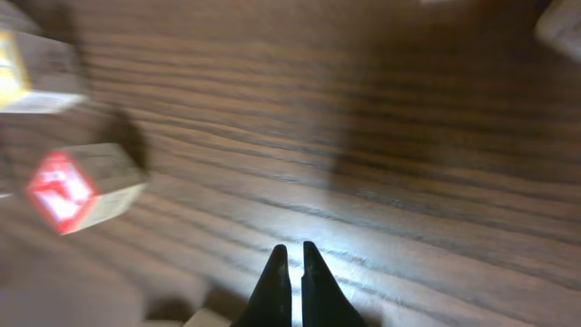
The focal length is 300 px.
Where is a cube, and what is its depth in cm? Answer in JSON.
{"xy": [85, 186], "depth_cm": 12.6}
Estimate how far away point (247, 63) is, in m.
0.129
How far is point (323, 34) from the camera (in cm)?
11.8
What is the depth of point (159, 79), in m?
0.143
